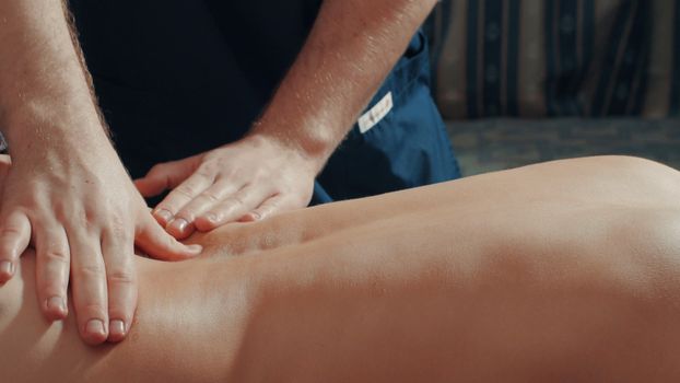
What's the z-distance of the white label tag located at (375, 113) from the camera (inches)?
57.7
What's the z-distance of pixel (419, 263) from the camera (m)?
1.036
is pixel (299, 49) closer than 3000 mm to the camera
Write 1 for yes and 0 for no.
1
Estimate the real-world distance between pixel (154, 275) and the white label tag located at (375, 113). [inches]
16.2
